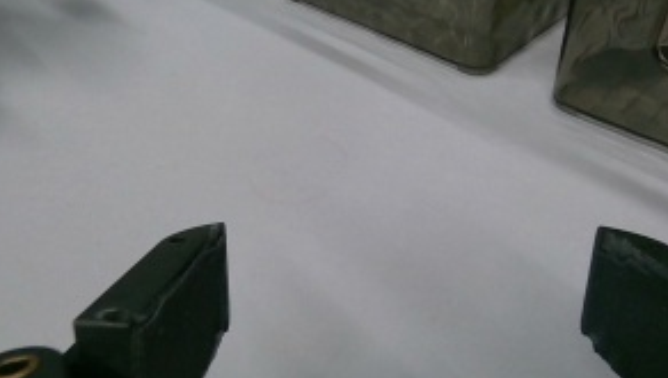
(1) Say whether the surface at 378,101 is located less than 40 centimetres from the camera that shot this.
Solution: Yes.
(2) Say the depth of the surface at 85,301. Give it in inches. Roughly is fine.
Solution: 7 inches.
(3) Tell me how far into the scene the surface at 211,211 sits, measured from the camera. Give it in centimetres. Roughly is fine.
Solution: 19 centimetres.
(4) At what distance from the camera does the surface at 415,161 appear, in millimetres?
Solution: 189 millimetres.
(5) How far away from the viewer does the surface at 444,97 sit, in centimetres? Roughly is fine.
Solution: 22 centimetres.
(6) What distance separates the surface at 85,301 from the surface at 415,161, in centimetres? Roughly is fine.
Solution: 12 centimetres.
